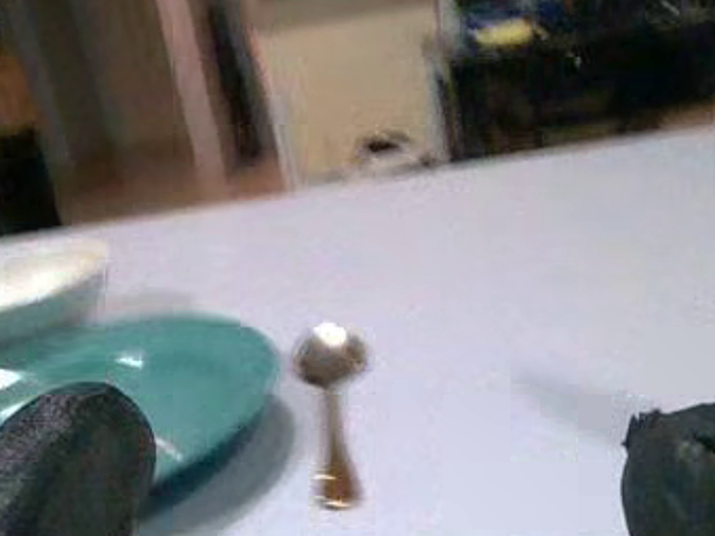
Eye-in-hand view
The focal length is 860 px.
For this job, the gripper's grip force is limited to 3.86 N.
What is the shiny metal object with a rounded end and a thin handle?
It is a spoon.

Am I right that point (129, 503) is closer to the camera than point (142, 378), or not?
Yes

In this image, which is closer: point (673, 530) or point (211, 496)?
Point (673, 530), it seems.

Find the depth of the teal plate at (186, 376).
Depth: 499 mm.

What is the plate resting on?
The plate is resting on a white tabletop.

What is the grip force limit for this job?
The grip force limit is 3.86 N.

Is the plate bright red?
No, the plate is teal.

